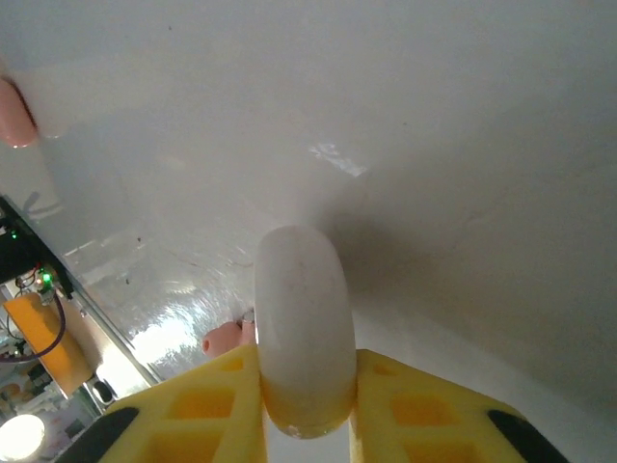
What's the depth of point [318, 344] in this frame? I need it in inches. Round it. 3in
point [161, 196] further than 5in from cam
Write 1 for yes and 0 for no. 1
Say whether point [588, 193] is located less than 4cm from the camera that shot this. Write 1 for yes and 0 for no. 0
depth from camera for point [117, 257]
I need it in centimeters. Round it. 27cm
